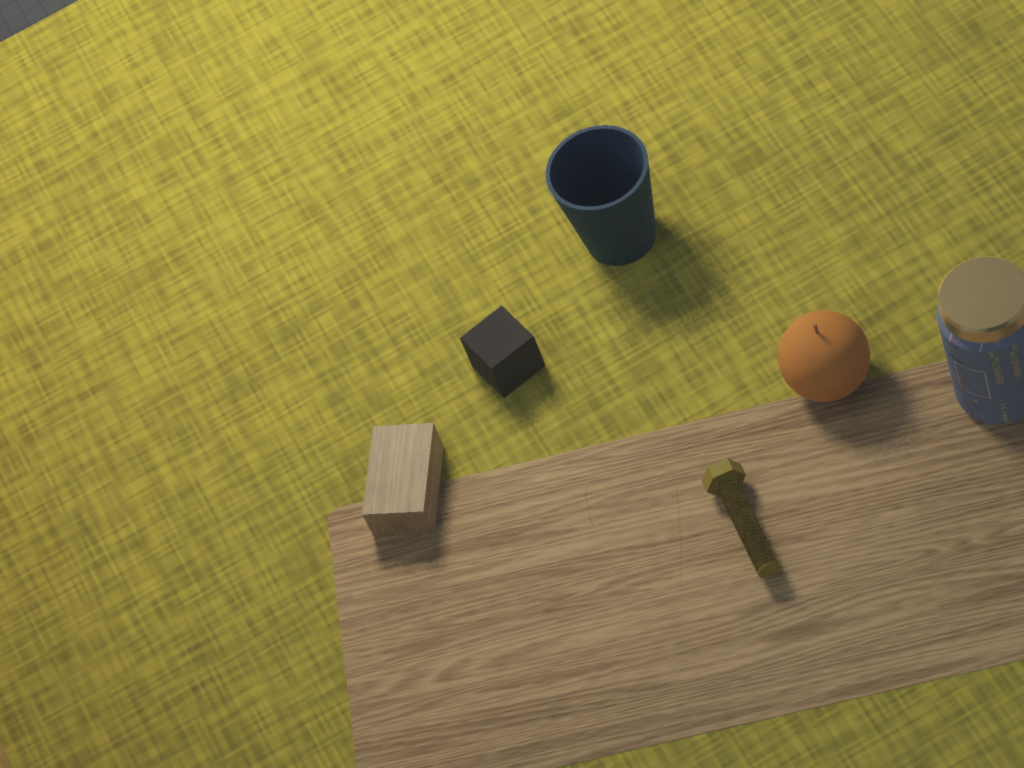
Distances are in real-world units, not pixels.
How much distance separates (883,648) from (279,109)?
0.673 metres

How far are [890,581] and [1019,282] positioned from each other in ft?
0.698

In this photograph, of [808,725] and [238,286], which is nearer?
[808,725]

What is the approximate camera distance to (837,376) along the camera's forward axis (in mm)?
2418

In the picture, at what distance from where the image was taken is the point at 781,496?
2425 mm

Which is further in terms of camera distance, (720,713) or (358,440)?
(358,440)

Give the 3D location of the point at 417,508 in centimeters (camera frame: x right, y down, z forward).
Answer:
(-6.4, 8.4, 245.2)

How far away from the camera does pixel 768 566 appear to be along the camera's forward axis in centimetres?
237.7

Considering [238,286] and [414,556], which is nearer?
[414,556]

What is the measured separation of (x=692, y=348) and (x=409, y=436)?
0.675 feet

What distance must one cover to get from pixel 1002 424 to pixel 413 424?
0.402 meters

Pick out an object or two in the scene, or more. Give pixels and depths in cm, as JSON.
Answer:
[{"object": "bolt", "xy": [741, 513], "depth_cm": 240.3}, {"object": "block", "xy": [403, 480], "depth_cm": 246.7}]

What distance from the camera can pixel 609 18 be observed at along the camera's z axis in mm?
2690

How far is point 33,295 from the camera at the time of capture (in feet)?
8.769

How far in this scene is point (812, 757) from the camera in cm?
231.2

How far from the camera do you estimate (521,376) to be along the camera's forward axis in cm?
251.9

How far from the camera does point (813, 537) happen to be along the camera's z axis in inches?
94.56

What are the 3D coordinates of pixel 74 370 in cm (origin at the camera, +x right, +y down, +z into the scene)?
(-31.7, -1.0, 262.5)
